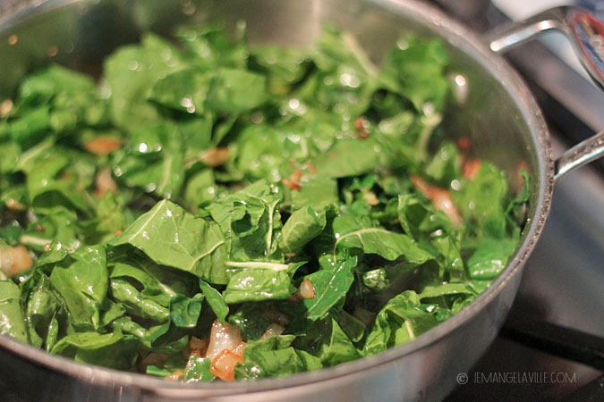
Input: How wide must the gripper open to fit around the browned bacon bit at (438, 198)?
Output: 11 mm
Input: Which has the larger depth value, the dark green leaf at (178, 241) or the browned bacon bit at (438, 198)?
Output: the browned bacon bit
Input: How far off is the dark green leaf at (178, 241) from the browned bacon bit at (438, 198)?
Output: 168 mm
